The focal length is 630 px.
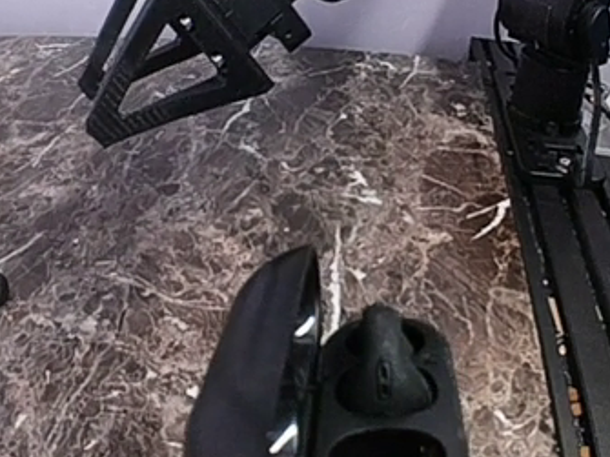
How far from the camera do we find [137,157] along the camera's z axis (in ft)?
1.531

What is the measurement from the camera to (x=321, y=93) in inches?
21.93

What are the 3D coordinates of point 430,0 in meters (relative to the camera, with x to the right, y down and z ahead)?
(0.142, -0.262, 0.676)

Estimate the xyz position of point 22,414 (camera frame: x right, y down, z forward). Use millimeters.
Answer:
(-140, 91, 278)

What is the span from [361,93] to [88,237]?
287mm

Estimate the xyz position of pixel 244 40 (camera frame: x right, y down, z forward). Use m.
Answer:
(-0.026, -0.077, 0.251)

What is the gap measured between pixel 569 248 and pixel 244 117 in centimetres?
28.3

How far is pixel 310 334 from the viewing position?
0.092 meters

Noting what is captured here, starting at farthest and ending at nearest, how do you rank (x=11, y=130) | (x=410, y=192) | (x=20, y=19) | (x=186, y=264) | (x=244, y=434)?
(x=20, y=19), (x=11, y=130), (x=410, y=192), (x=186, y=264), (x=244, y=434)

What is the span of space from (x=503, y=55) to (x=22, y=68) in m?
0.523

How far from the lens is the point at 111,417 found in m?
0.281

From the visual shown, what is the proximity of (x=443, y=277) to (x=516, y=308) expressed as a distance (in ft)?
0.156

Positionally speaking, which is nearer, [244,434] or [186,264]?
[244,434]

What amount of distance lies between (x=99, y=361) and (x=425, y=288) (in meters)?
0.186

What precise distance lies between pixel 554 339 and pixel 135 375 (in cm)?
22.2

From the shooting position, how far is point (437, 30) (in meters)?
0.695

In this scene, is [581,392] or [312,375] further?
[581,392]

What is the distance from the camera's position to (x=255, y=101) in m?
0.545

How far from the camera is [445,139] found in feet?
1.625

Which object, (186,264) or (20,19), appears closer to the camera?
(186,264)

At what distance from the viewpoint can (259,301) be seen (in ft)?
0.303

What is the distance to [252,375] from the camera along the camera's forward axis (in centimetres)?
7.7

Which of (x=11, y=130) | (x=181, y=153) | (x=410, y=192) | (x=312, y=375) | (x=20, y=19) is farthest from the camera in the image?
(x=20, y=19)
